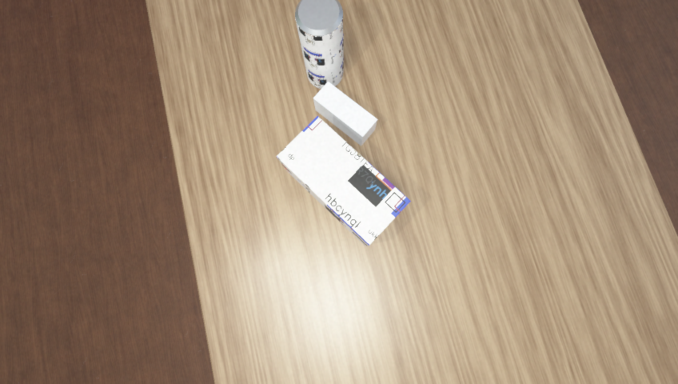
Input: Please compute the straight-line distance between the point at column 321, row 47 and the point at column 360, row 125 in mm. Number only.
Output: 107
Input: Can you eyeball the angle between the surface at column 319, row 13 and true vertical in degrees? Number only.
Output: 90
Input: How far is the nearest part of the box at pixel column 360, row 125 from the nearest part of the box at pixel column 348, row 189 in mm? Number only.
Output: 25
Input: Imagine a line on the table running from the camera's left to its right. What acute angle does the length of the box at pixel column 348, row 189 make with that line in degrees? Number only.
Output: 44
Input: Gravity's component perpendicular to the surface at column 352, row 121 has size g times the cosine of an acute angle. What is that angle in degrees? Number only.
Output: 1
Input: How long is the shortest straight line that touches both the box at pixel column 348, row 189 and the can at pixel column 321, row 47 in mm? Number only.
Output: 71
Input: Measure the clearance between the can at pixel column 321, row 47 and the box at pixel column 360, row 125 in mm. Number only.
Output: 7
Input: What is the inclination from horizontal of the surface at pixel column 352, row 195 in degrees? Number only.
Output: 0
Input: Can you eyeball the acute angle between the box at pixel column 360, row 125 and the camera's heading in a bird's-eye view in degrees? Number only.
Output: 46
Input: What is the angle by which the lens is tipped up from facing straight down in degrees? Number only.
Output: 10
